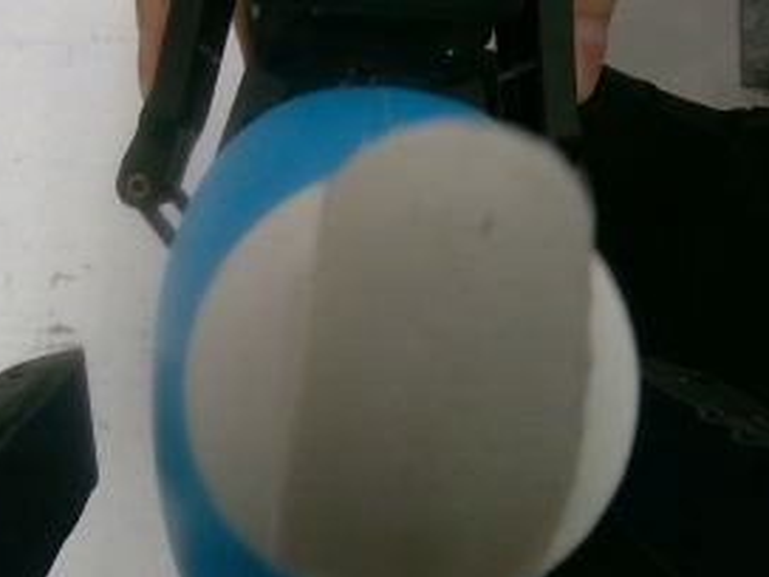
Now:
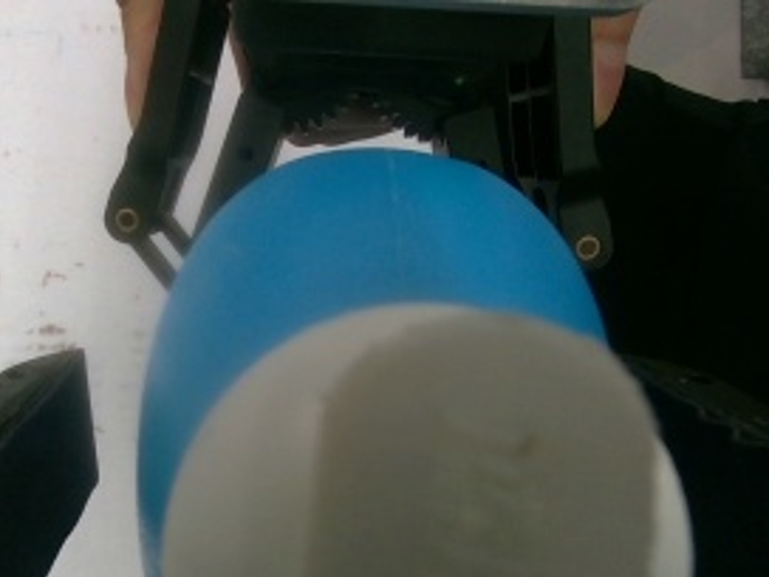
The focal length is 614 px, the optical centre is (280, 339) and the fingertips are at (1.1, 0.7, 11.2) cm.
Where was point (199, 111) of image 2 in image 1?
[206, 87]
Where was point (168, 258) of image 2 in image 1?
[173, 225]
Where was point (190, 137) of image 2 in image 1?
[197, 111]
